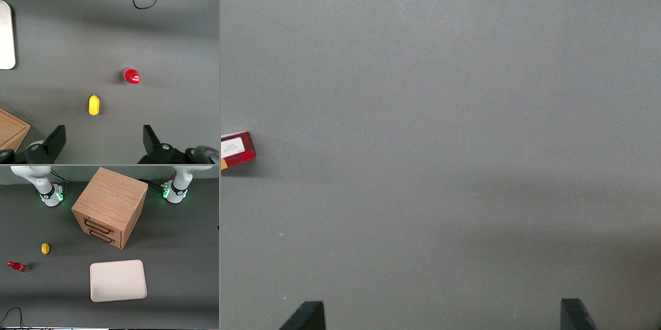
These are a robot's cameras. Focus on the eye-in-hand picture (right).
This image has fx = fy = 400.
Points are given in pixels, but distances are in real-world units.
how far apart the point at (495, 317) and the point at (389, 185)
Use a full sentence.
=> The straight-line distance between the point at (495, 317) and the point at (389, 185) is 27.5 centimetres.
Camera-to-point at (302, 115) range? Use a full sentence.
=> From the viewpoint of this photo, the point at (302, 115) is 59.2 centimetres away.
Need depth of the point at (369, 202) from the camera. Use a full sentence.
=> The camera depth at the point at (369, 202) is 61.7 centimetres.
